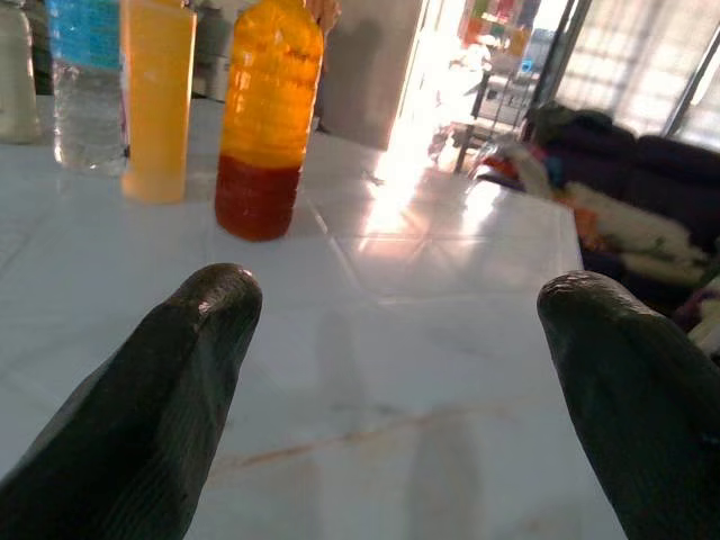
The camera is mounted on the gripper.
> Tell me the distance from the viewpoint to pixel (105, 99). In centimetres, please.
38cm
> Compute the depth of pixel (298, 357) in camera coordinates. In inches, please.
9in
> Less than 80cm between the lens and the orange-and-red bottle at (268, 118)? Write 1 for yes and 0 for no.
1
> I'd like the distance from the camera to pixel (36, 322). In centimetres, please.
22cm
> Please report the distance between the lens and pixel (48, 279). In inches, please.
10in
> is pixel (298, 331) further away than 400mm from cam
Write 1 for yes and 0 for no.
0
